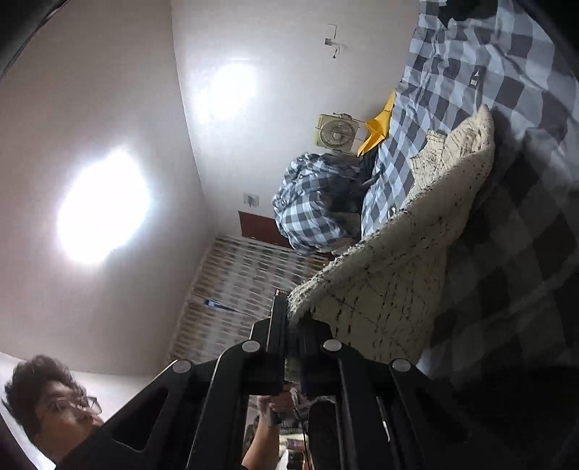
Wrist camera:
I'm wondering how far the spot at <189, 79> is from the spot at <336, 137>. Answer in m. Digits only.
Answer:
1.674
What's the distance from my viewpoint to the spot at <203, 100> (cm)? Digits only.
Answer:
186.1
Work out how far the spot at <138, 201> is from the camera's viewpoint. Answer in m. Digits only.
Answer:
1.745
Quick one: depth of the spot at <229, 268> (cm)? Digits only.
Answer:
330.4
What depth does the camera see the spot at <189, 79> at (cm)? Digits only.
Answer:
165.8
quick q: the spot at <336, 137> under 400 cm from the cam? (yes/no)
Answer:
Yes.
